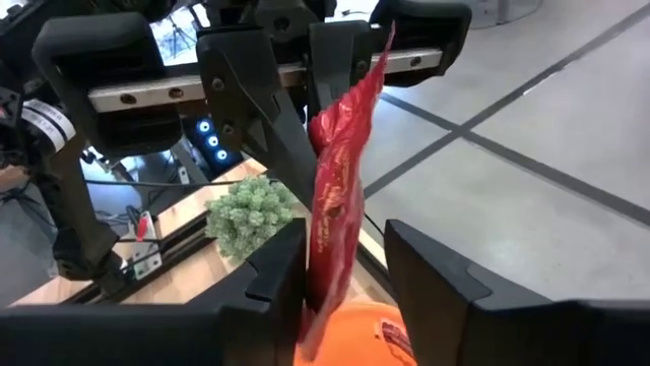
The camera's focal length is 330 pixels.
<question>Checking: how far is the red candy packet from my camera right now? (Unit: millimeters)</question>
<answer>88 mm</answer>
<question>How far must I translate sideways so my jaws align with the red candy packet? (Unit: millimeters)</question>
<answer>left 7 mm</answer>
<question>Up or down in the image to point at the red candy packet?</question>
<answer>up</answer>
